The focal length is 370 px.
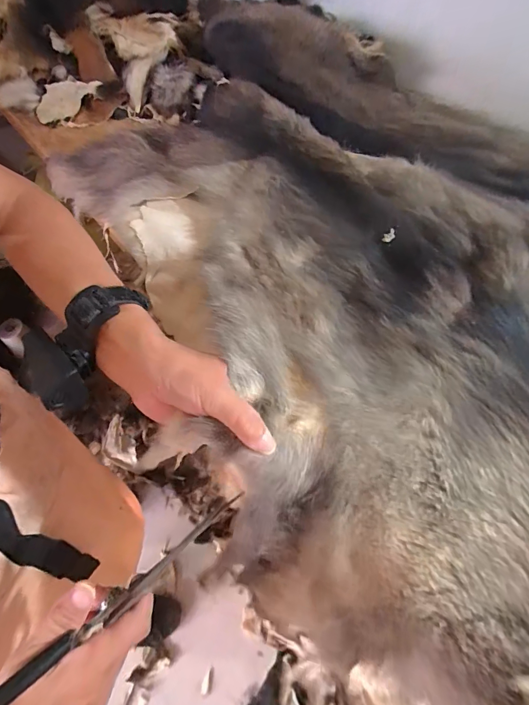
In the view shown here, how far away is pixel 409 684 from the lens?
0.28 meters

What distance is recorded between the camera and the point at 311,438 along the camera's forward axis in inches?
11.16

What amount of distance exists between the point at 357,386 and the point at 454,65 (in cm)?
63.7

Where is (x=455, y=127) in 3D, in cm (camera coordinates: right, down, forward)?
(28.8, -34.7, 55.1)

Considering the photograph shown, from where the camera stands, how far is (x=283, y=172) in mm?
454

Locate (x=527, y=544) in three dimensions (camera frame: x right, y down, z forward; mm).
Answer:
(163, 116, 276)

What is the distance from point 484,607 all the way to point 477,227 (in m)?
0.34

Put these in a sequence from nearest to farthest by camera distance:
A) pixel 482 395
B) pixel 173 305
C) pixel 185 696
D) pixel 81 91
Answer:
pixel 482 395 → pixel 173 305 → pixel 81 91 → pixel 185 696

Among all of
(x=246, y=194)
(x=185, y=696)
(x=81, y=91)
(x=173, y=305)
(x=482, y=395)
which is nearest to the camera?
(x=482, y=395)

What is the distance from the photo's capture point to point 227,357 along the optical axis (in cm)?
27.2

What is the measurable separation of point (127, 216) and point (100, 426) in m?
0.90

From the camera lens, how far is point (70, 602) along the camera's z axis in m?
0.26

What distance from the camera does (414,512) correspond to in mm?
282

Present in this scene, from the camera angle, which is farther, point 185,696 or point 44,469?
point 185,696

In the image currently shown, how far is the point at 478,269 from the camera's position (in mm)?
392

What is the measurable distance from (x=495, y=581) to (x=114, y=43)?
84.7 cm

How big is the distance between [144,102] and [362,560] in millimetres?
696

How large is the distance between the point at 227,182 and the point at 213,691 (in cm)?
105.9

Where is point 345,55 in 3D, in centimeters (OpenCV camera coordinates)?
(12.7, -47.3, 53.6)

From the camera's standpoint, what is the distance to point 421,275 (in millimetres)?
374

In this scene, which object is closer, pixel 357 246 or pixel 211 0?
pixel 357 246

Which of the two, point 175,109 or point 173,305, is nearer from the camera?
point 173,305

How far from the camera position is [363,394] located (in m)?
0.30
